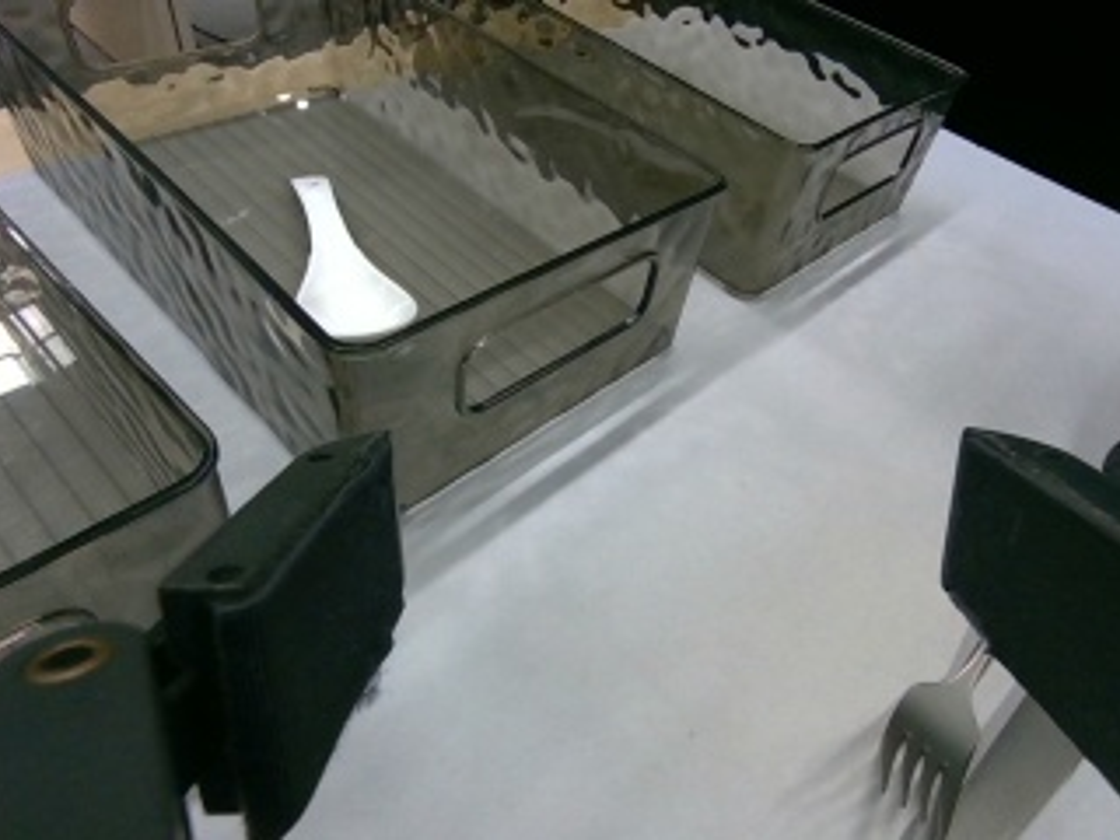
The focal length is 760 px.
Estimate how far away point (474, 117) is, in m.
0.341
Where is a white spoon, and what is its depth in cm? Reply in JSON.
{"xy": [355, 302], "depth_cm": 27.7}
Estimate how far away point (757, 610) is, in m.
0.237
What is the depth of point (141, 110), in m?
0.347
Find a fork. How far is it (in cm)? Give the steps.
Position in the image: (932, 726)
Opposite edges: (890, 715), (973, 743)
Span in pixels = √((973 - 890)² + (743 - 715)²) = 88 px
Real span ≈ 2.4 cm
Distance from the camera = focal length × real span / span in pixels = 760 × 2.4 / 88 = 20.7 cm
